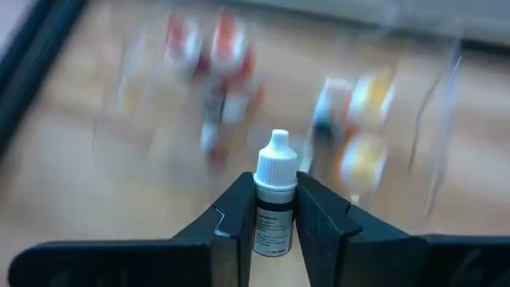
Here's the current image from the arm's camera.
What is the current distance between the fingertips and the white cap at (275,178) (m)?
0.019
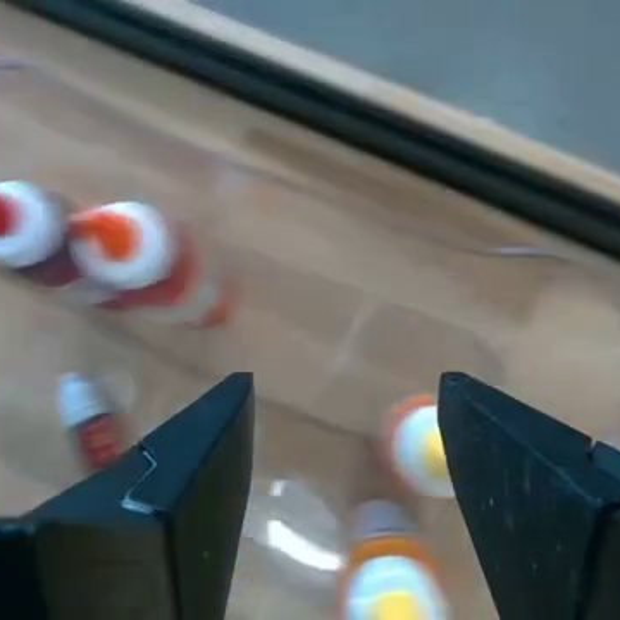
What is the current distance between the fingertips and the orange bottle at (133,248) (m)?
0.107
